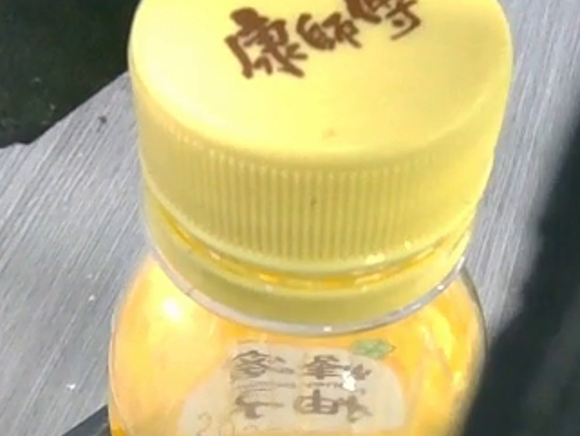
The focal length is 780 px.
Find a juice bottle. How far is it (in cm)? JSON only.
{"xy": [320, 37], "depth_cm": 5.8}
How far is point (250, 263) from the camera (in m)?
0.065
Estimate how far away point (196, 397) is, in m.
0.087
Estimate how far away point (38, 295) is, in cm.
36.9
